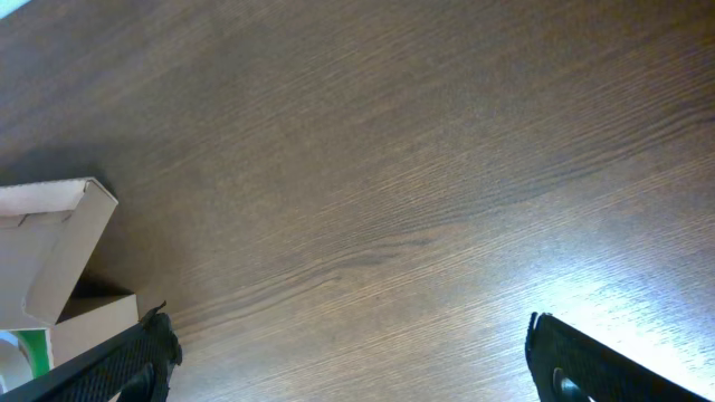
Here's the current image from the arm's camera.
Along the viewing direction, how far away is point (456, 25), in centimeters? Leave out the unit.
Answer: 34.3
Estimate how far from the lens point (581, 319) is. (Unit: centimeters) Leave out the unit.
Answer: 33.8
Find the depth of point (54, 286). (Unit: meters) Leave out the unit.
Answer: 0.324
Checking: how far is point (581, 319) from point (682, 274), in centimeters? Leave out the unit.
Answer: 9.5
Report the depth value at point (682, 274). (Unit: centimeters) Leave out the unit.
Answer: 32.4
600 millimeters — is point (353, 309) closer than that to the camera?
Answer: Yes
